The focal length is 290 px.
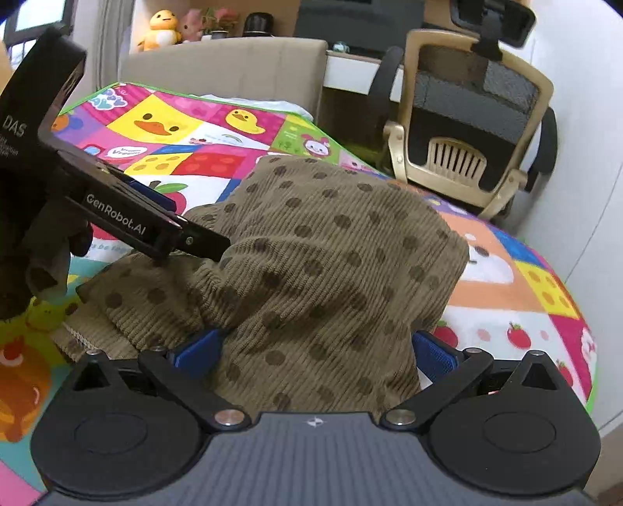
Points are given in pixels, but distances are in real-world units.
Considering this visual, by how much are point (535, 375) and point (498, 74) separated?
2.930 feet

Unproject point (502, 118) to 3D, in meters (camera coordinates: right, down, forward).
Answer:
(0.558, -0.444, 0.670)

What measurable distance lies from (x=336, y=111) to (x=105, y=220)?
1.450m

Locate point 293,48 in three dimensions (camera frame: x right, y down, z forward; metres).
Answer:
(-0.108, -0.954, 1.014)

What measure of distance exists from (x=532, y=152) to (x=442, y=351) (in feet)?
3.018

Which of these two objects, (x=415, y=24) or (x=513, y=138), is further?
(x=415, y=24)

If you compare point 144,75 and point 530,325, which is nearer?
point 530,325

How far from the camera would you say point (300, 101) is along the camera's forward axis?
115.7cm

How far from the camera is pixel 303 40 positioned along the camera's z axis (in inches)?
38.89

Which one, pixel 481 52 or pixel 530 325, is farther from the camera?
pixel 481 52

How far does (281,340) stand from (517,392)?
10.2cm

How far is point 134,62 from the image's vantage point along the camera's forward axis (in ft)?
4.274

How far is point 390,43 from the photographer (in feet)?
3.739

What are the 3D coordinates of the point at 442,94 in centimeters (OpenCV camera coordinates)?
(37.8, -51.8, 71.5)

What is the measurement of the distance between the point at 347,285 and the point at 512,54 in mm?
857

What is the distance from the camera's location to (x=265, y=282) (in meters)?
0.142

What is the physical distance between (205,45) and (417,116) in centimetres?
118.9

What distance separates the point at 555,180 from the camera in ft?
2.048

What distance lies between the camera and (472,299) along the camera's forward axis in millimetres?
220

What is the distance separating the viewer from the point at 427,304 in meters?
0.145

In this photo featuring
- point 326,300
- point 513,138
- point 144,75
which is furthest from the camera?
point 144,75

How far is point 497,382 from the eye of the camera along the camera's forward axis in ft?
0.245

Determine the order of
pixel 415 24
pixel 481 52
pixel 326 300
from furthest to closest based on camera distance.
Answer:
pixel 415 24 → pixel 481 52 → pixel 326 300
